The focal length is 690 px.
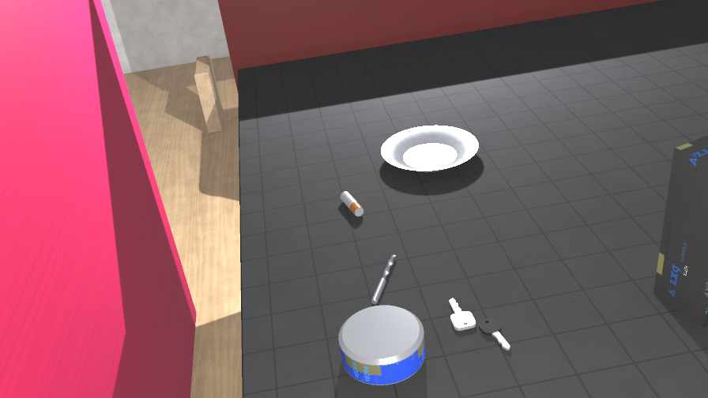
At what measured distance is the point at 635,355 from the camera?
662mm

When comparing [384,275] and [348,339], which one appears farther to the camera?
[384,275]

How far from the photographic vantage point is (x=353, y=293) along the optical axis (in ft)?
2.596

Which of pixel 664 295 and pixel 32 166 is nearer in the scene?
pixel 664 295

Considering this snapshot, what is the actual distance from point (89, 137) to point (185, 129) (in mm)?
1719

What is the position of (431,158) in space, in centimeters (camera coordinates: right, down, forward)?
(11.7, -6.1, 103.5)

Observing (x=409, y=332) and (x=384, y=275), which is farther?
(x=384, y=275)

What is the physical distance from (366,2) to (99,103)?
57.8 centimetres

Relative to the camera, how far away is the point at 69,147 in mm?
1033

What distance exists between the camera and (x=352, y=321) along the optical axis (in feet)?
2.292

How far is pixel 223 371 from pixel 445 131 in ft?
2.840

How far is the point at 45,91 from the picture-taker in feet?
3.197

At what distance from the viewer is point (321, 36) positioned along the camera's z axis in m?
1.470

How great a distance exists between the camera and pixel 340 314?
30.01 inches

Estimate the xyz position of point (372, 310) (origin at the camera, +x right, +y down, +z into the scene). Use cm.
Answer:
(1.9, 11.5, 70.9)

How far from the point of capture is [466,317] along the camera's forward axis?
28.74 inches

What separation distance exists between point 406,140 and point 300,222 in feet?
0.802
